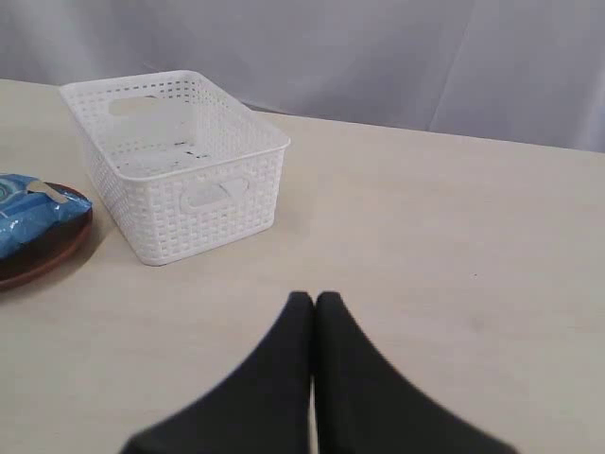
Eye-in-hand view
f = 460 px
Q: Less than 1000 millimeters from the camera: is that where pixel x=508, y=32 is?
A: yes
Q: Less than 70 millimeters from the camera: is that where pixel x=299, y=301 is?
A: no
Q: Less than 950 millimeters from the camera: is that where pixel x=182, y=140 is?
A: yes
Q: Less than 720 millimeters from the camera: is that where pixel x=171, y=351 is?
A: yes
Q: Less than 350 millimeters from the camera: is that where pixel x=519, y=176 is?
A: no
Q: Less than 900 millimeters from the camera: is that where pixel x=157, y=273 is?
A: yes
